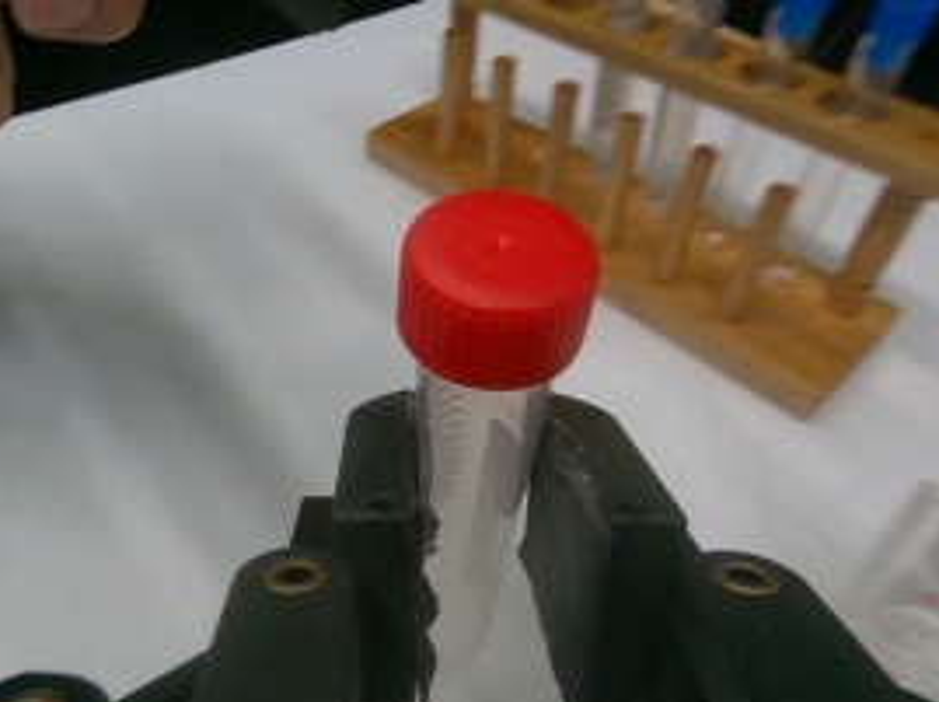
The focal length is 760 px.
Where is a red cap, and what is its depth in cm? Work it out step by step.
Position in the image: (500, 267)
Opposite edges: (399, 291), (595, 291)
Span in pixels = 595 - 399 = 196 px
True span ≈ 1.7 cm
Distance from the camera = focal length × true span / span in pixels = 760 × 1.7 / 196 = 6.6 cm
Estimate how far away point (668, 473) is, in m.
0.261
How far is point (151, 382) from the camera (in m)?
0.287
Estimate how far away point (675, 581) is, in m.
0.074
